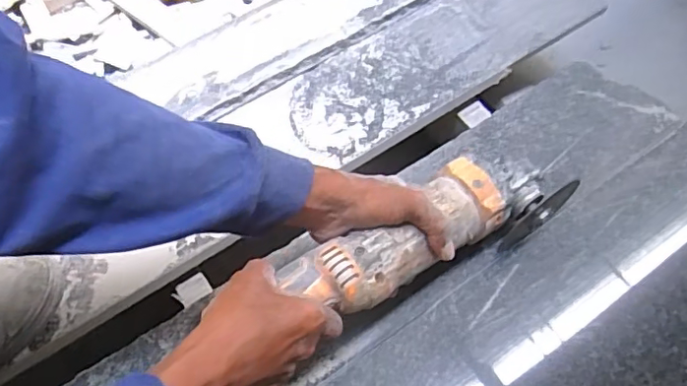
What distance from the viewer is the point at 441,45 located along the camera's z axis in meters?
0.698

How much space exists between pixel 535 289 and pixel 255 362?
1.004 ft

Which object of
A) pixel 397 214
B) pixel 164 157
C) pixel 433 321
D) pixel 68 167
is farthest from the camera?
pixel 433 321

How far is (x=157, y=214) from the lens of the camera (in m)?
0.361

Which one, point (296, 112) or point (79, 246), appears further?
point (296, 112)

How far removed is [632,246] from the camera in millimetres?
559

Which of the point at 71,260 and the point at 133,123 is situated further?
the point at 71,260

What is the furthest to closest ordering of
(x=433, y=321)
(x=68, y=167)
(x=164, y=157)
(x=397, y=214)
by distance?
(x=433, y=321) → (x=397, y=214) → (x=164, y=157) → (x=68, y=167)

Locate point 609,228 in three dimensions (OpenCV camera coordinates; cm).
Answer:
(27.2, 3.7, 56.9)

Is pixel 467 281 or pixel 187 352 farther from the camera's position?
pixel 467 281

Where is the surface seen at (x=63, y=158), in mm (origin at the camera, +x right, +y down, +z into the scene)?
(-158, -20, 316)

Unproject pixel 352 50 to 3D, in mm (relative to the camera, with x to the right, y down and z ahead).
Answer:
(12, -179, 702)

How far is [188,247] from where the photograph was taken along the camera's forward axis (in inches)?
22.97

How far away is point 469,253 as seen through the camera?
1.845 ft

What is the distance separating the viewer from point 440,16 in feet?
2.370

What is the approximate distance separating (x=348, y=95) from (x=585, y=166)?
27.9cm

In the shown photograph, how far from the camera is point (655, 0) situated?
91.1cm

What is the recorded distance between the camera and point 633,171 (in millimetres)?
599

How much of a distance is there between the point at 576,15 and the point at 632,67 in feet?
0.792

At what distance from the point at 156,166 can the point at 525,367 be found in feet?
1.207

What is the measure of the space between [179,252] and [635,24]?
785 millimetres

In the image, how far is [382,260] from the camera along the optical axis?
45.1 cm

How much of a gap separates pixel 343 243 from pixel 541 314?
217mm
